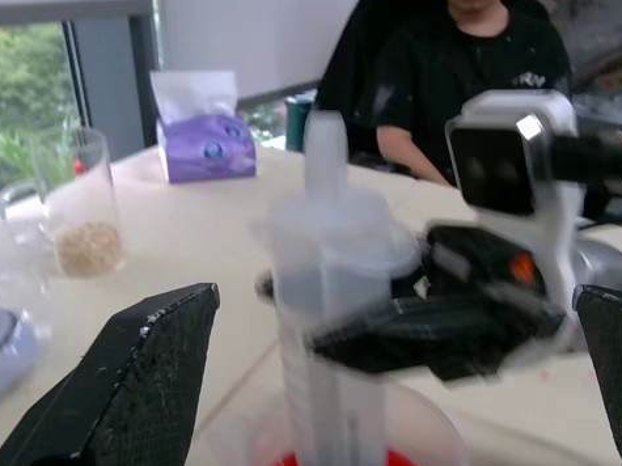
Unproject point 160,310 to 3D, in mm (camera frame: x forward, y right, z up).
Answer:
(82, -23, -12)

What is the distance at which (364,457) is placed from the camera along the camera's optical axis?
20.0cm

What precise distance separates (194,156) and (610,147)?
0.545 metres

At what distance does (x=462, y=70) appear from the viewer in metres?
1.113

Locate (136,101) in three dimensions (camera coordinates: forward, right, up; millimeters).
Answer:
(1029, -332, 253)

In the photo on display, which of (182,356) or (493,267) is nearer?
(182,356)

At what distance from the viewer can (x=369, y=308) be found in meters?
0.162

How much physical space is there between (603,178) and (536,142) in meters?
0.027

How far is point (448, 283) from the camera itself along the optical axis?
210 millimetres

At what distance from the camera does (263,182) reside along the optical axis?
691 millimetres

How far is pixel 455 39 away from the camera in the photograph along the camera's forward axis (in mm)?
1113

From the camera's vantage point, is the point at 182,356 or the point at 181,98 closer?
the point at 182,356

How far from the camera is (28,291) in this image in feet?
1.246

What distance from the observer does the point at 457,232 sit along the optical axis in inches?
8.53

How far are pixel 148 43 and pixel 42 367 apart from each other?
2.497 feet

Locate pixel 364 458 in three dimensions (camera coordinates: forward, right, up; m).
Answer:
(0.201, 0.022, -0.091)

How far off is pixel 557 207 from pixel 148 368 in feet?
0.578

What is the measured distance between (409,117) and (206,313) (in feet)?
3.723

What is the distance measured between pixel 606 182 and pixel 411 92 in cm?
103.6

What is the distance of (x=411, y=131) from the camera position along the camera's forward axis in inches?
46.74

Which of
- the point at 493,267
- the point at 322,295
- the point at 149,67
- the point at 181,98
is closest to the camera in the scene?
the point at 322,295

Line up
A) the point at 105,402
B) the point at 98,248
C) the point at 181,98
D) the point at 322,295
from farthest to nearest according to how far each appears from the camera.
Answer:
the point at 181,98 → the point at 98,248 → the point at 322,295 → the point at 105,402

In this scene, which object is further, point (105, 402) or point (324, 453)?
point (324, 453)
